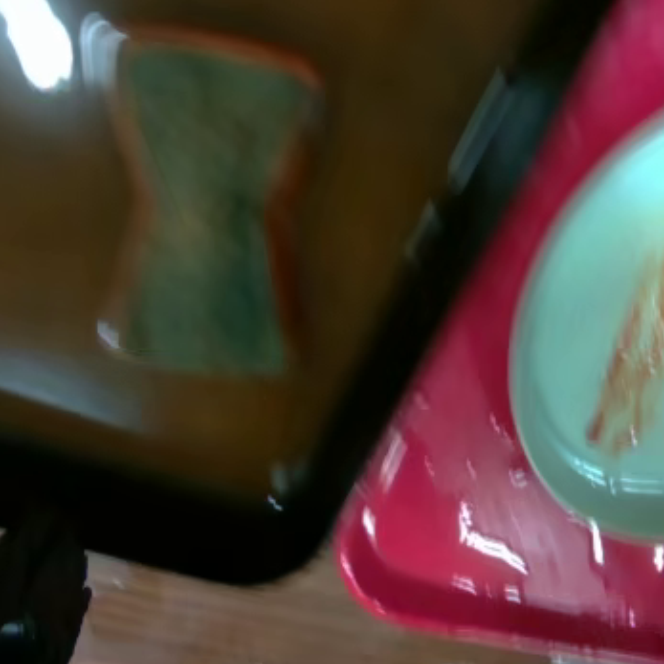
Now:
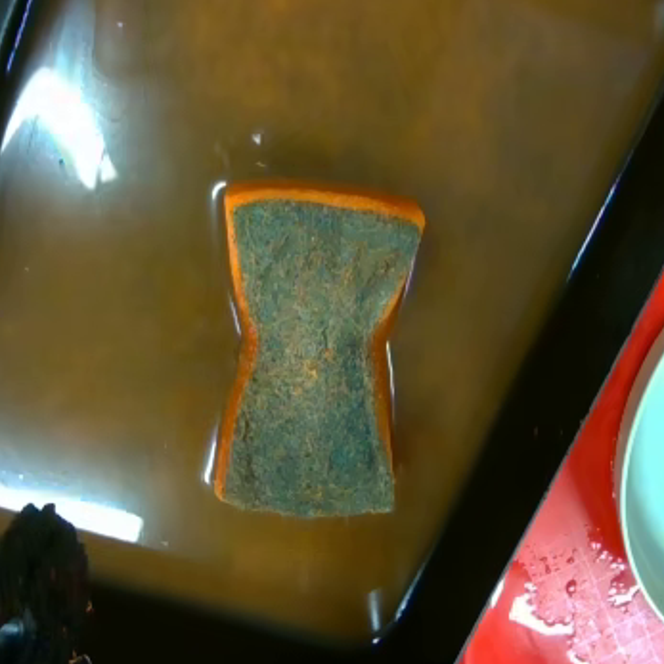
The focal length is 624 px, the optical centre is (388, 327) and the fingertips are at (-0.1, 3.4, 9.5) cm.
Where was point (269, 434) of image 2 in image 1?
[159, 290]
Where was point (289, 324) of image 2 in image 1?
[181, 181]
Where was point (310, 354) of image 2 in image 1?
[202, 213]
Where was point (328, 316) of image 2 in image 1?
[219, 175]
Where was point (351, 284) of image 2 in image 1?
[242, 143]
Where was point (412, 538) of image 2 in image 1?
[312, 400]
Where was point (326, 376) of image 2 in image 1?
[217, 235]
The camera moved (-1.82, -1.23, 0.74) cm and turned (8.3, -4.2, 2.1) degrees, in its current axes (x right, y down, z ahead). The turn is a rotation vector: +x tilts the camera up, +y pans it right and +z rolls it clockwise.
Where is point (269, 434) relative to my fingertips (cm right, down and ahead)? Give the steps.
In image 1: (159, 290)
Lens distortion: small
With the camera's turn undone = (159, 290) rotated by (-8.3, 4.2, -2.1) degrees = (210, 388)
Shift in x = 210 − 269 = -59 px
Pixels from centre = 210 − 388 = -178 px
Depth = (focal length × move right − pixels from centre × move ahead) / shift = (624 × (-1.82) − (-178) × 0.74) / (-59) = (-1135.68 − (-131.72)) / (-59) = -1003.96 / (-59) = 17.0 cm
Right of the camera = (x − centre x) × depth / focal length = (269 − 388) × 17.0 / 624 = -3.2 cm
Down from the camera = (y − centre y) × depth / focal length = (434 − 327) × 17.0 / 624 = 2.9 cm
Offset = (right, down, depth) − fingertips = (-3.2, 2.9, 17.0) − (-0.1, 3.4, 9.5) = (-3.1, -0.5, 7.5) cm
Is that point where the fingertips would close? no
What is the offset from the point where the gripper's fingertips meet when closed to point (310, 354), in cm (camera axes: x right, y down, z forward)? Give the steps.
In image 1: (202, 213)
Lens distortion: small
With the camera's turn undone = (202, 213) rotated by (-8.3, 4.2, -2.1) degrees = (251, 312)
Shift in x = 251 − 310 = -59 px
Pixels from centre = 251 − 388 = -137 px
Depth = (focal length × move right − pixels from centre × move ahead) / shift = (624 × (-1.82) − (-137) × 0.74) / (-59) = (-1135.68 − (-101.38)) / (-59) = -1034.3 / (-59) = 17.5 cm
Right of the camera = (x − centre x) × depth / focal length = (310 − 388) × 17.5 / 624 = -2.2 cm
Down from the camera = (y − centre y) × depth / focal length = (354 − 327) × 17.5 / 624 = 0.8 cm
Offset = (right, down, depth) − fingertips = (-2.2, 0.8, 17.5) − (-0.1, 3.4, 9.5) = (-2.1, -2.6, 8.0) cm
Is that point where the fingertips would close? no
